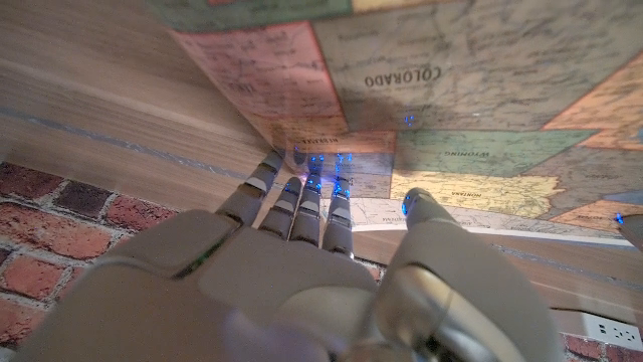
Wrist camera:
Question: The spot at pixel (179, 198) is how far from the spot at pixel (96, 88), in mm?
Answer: distance from the spot at pixel (96, 88) to the spot at pixel (179, 198) is roughly 257 mm

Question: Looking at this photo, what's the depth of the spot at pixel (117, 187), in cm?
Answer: The depth of the spot at pixel (117, 187) is 41.3 cm.

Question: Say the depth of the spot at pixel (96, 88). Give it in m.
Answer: The camera sees the spot at pixel (96, 88) at a depth of 0.158 m.

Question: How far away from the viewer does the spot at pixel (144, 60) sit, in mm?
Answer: The spot at pixel (144, 60) lies at roughly 124 mm from the camera.

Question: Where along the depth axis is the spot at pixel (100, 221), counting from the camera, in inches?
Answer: The spot at pixel (100, 221) is at a depth of 17.0 in.

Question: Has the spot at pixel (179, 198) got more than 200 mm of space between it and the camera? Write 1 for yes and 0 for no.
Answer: 1

